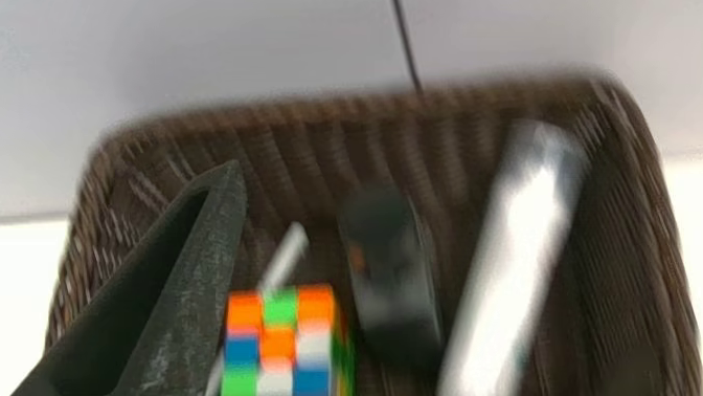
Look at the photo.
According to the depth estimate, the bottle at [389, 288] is 12 in from the camera.
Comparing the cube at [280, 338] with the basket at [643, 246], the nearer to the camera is the basket.
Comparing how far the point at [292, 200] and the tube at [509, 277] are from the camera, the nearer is the tube at [509, 277].
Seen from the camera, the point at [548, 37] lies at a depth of 13 in.
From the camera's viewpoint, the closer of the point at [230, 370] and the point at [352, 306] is the point at [230, 370].
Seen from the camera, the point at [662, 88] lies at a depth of 14 in.
